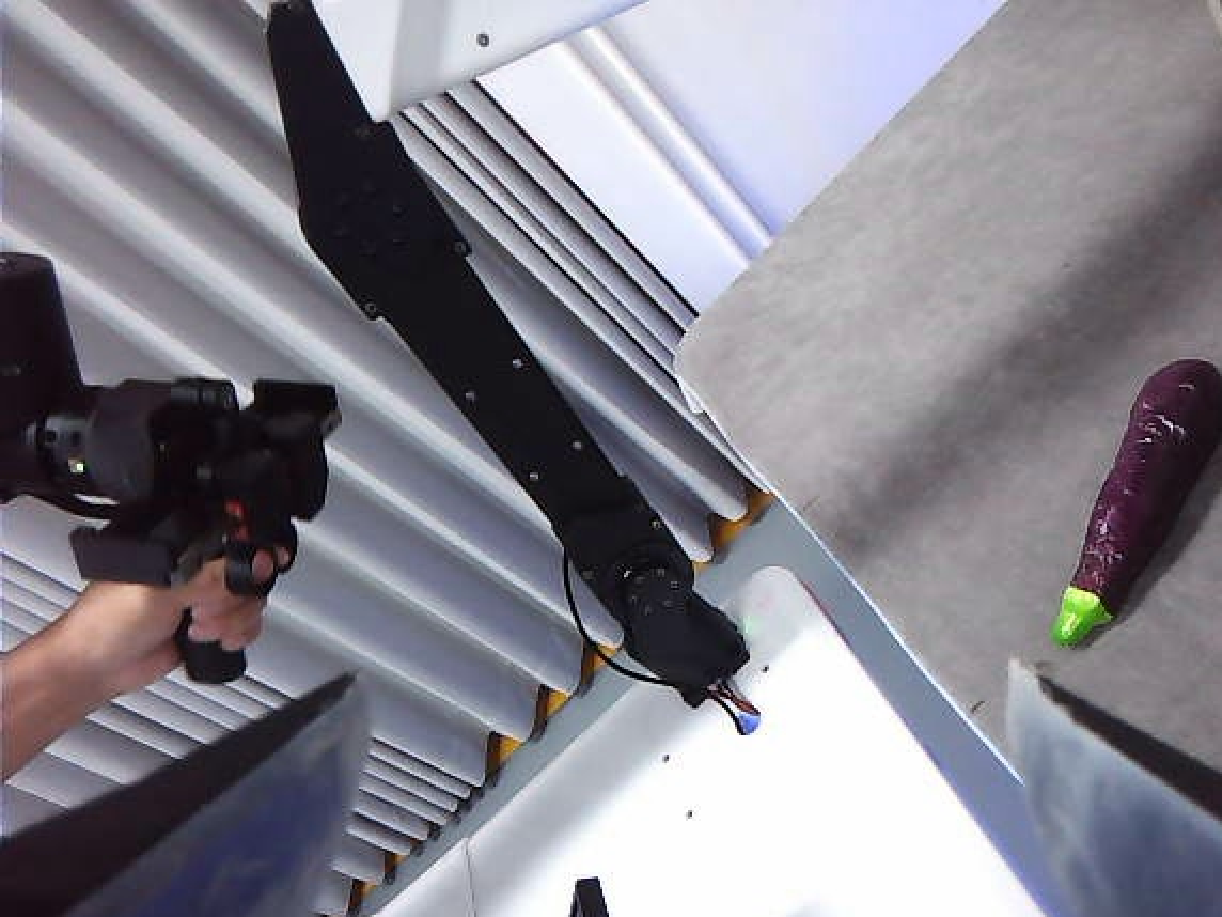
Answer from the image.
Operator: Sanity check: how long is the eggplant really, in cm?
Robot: Probably 16.0 centimetres.
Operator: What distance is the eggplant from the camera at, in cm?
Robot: Depth: 49.3 centimetres.
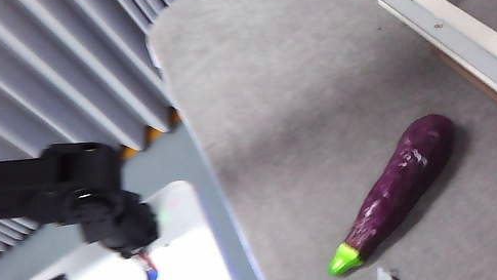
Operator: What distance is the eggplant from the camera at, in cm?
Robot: Depth: 39.6 centimetres.
